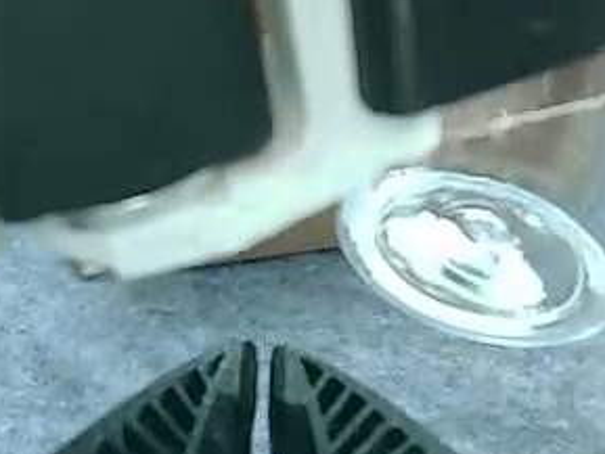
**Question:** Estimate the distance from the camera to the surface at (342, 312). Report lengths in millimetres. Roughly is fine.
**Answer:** The camera depth at the surface at (342, 312) is 284 millimetres.

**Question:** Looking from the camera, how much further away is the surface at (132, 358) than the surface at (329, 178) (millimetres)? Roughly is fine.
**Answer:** With the surface at (329, 178) set to zero depth, the surface at (132, 358) sits at 203 millimetres.

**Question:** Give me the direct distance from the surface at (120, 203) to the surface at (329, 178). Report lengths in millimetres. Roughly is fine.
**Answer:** Straight-line distance, the surface at (120, 203) to the surface at (329, 178): 16 millimetres.

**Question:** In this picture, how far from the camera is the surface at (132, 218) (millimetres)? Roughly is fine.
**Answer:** The z-distance from the camera to the surface at (132, 218) is 73 millimetres.

